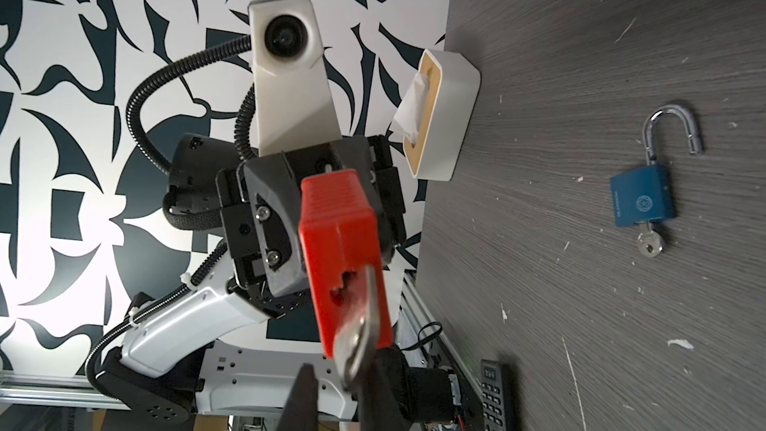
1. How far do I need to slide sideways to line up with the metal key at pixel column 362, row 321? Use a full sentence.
Laterally, the metal key at pixel column 362, row 321 lies away from the gripper tips by 0.7 centimetres to the right.
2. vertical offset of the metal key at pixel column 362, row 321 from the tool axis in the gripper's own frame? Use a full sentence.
For the arm to point straight at the metal key at pixel column 362, row 321, its up/down shift in the gripper's own frame is 1.4 centimetres up.
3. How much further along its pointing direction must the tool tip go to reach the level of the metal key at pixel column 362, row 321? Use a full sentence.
The approach-axis offset between the TCP and the metal key at pixel column 362, row 321 is 0.5 centimetres.
